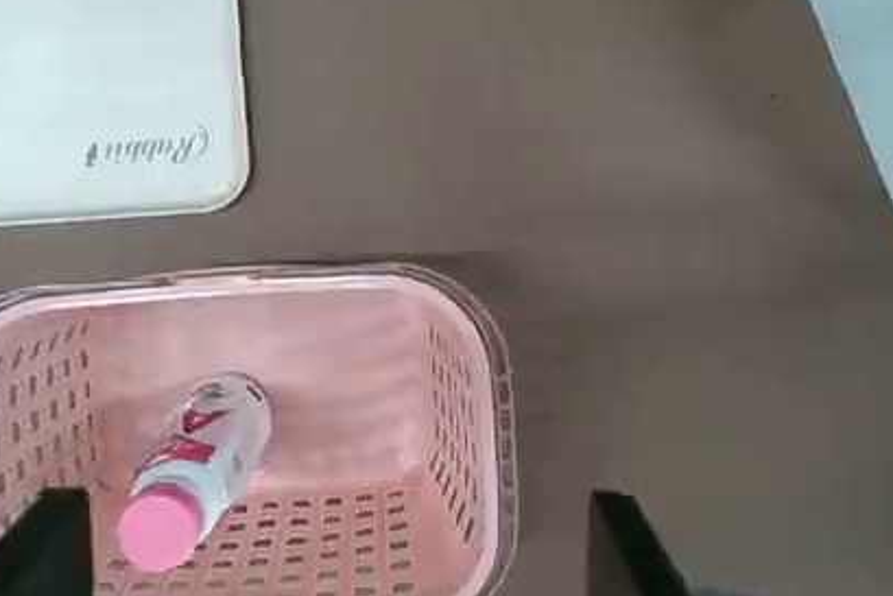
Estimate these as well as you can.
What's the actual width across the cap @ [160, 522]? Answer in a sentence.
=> The physical width of the cap @ [160, 522] comes out to 4.1 centimeters.
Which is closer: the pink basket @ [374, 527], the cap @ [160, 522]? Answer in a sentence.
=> Of the pink basket @ [374, 527] and the cap @ [160, 522], the lower depth value goes to the cap.
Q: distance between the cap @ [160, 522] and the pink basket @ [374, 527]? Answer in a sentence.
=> The actual distance between the cap @ [160, 522] and the pink basket @ [374, 527] is close to 18.2 centimeters.
